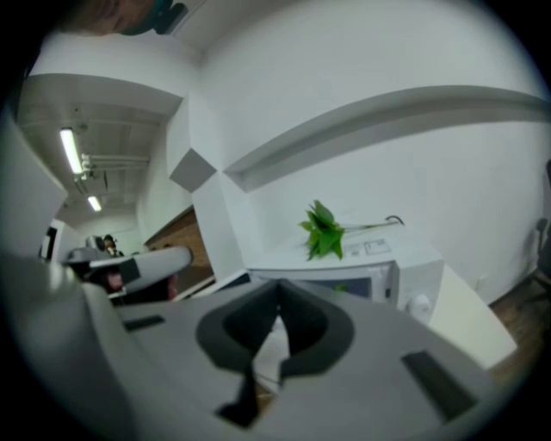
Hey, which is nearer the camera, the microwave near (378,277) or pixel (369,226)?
The microwave near (378,277)
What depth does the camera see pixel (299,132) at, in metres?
0.587 metres
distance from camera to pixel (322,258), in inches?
10.6 inches
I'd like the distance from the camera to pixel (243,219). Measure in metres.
0.838 metres
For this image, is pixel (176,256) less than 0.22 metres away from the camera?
Yes
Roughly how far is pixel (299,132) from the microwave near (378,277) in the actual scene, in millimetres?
679 millimetres
